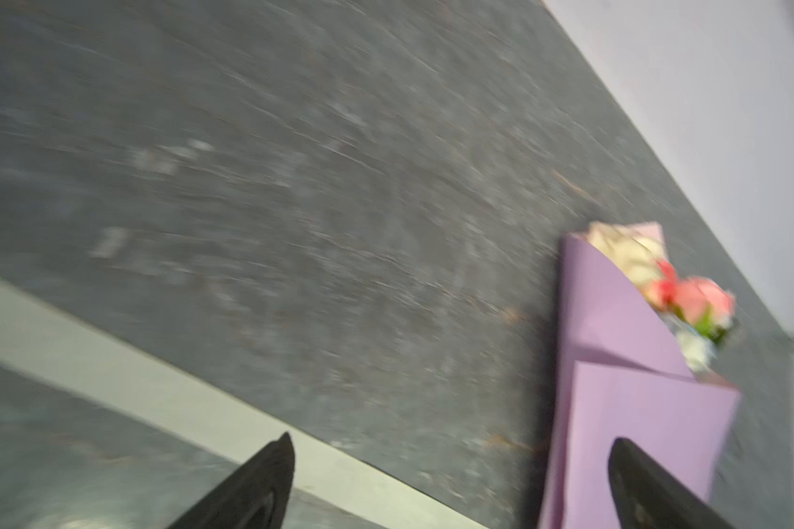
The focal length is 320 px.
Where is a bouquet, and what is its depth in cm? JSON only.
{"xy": [693, 305], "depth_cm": 33.8}
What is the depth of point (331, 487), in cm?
19.8
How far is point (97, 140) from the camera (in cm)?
16.9
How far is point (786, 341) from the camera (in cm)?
65.2
